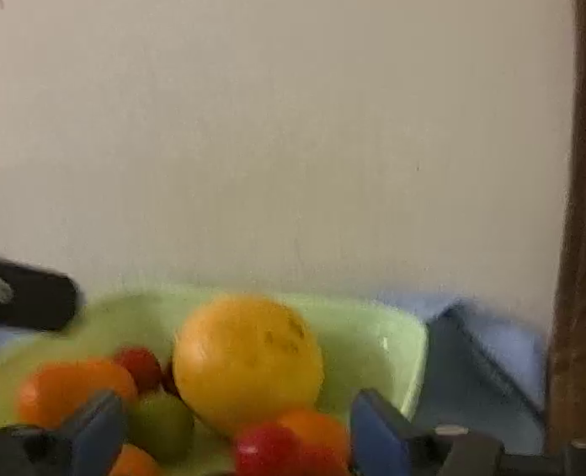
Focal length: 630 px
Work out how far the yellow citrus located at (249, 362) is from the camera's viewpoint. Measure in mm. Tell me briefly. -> 250 millimetres or so.
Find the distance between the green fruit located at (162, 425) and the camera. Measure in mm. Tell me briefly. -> That's 251 millimetres.
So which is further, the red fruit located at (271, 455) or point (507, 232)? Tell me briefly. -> Point (507, 232), I'd say.
